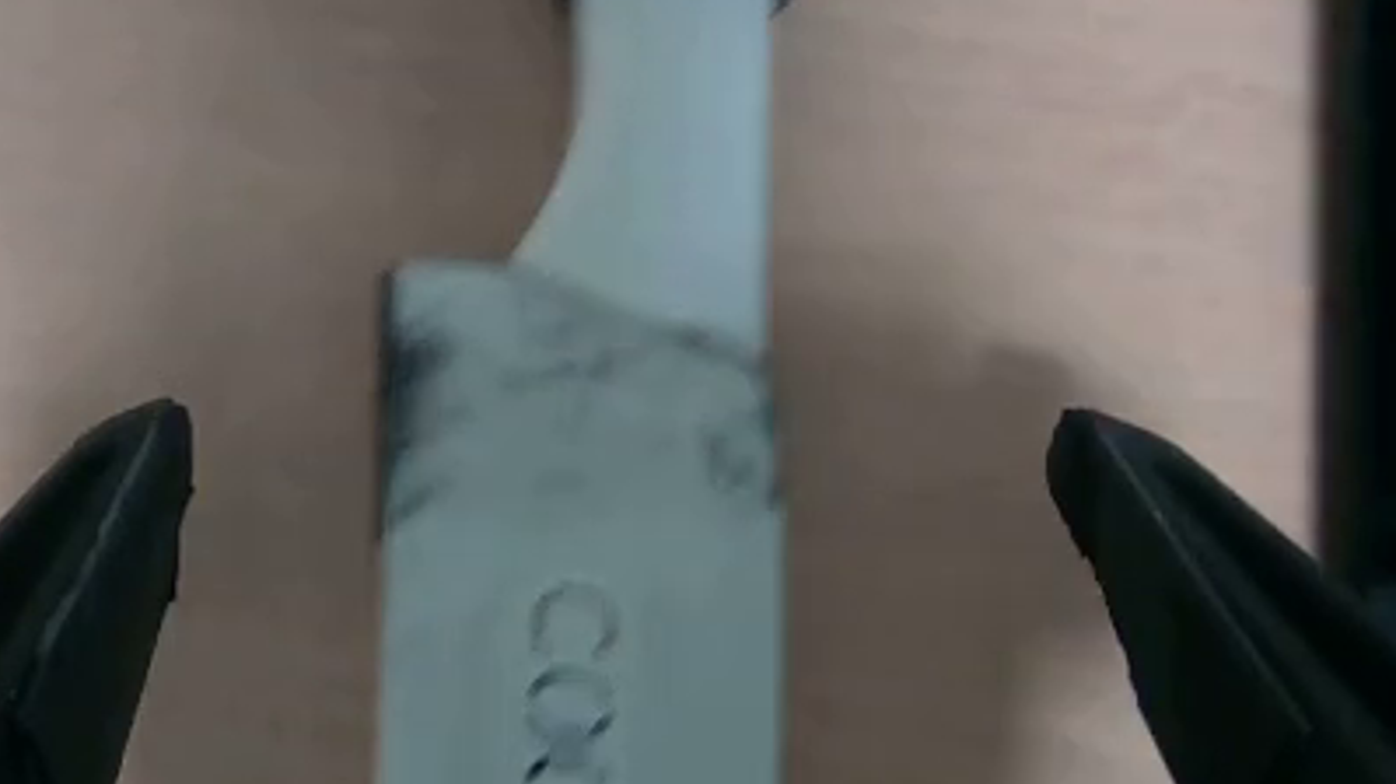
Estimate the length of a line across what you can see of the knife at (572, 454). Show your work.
Real size ≈ 4.4 cm
Edge pixels: (383, 449), (775, 460)
Size in the image = √((775 − 383)² + (460 − 449)²) = 392 px
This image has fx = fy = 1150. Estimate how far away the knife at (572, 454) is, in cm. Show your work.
Depth = focal length × real size / size in the image = 1150 × 4.4 / 392 = 12.9 cm
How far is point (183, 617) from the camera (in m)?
0.13
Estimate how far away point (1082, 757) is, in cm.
13.8
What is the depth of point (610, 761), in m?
0.12
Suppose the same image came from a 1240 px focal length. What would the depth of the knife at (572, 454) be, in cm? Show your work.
Depth = focal length × real size / size in the image = 1240 × 4.4 / 392 = 13.9 cm
